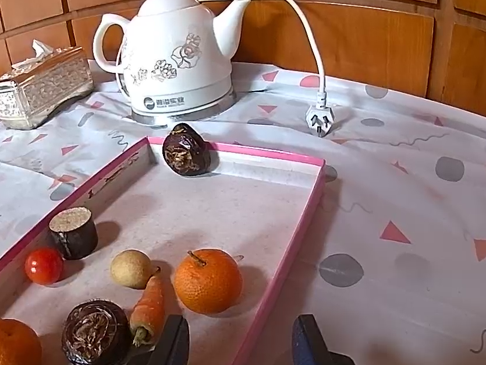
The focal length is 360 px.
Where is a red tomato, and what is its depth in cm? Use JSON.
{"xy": [42, 264], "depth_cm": 22.3}
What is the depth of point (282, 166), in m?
0.305
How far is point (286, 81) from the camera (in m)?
0.474
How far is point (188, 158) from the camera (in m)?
0.313
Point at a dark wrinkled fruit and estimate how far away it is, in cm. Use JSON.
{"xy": [184, 148], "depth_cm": 30.9}
